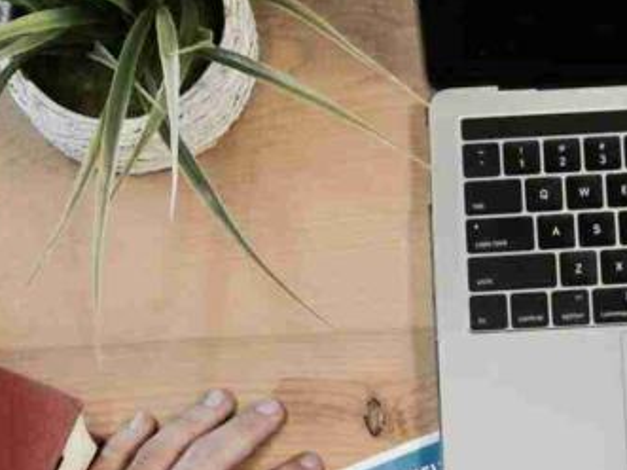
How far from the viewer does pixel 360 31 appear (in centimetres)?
97

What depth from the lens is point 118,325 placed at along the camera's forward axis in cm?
95

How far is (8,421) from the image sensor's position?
2.94ft

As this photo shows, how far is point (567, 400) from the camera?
0.87 m

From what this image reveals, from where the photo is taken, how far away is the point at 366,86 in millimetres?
967

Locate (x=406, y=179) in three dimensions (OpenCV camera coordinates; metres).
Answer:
(0.05, -0.03, 0.95)

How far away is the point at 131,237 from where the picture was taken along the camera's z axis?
3.15 ft

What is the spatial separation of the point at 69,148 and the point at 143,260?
75 mm

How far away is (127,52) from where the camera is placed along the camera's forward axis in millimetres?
801

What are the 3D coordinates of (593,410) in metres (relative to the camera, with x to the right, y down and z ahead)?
(0.14, 0.09, 0.87)

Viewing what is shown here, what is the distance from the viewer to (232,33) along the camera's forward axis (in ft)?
2.92

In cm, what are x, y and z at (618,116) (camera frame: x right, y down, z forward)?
(16, -6, 90)

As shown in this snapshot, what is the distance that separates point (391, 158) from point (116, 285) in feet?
0.52

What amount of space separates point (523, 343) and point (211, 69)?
0.21 meters

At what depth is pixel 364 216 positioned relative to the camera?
945mm

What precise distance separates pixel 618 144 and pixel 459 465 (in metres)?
0.18

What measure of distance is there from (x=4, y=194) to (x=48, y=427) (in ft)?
0.48

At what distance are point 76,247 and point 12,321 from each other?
51mm
